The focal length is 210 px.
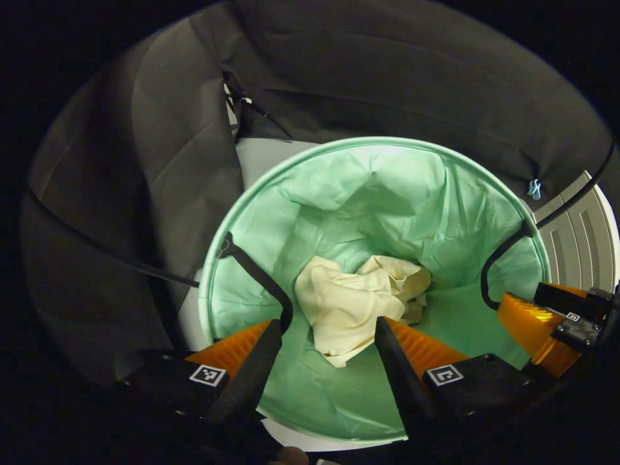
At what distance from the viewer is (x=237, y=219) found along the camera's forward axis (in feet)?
0.610

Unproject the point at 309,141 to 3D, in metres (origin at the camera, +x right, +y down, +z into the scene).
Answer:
(-0.011, -0.453, 0.824)

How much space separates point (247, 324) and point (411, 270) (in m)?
0.313

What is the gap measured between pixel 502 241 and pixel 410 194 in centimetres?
14.6

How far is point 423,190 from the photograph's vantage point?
0.241 m

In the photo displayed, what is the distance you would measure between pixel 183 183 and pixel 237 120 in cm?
48.8

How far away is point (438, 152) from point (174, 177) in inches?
25.55

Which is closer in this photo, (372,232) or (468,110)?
(372,232)

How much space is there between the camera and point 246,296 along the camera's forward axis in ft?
0.610

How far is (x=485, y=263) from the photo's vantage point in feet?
0.599

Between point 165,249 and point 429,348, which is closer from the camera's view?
point 429,348

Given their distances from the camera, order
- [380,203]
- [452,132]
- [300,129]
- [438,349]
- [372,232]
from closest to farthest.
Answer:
[438,349] < [380,203] < [372,232] < [452,132] < [300,129]

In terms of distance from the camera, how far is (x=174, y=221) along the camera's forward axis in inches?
20.93

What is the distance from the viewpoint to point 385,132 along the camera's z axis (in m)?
0.742

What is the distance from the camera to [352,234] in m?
0.388

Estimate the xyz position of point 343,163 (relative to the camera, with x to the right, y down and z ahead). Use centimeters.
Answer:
(3.8, -9.0, 22.5)

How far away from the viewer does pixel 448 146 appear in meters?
0.677

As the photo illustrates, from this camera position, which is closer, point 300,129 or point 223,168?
point 223,168

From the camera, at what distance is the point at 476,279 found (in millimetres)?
235

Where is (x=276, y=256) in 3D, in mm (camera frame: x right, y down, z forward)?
(-37, 30, 227)

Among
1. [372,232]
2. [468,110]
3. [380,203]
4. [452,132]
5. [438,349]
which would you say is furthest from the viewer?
[452,132]

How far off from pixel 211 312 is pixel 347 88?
0.866m

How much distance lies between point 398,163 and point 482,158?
0.825 metres
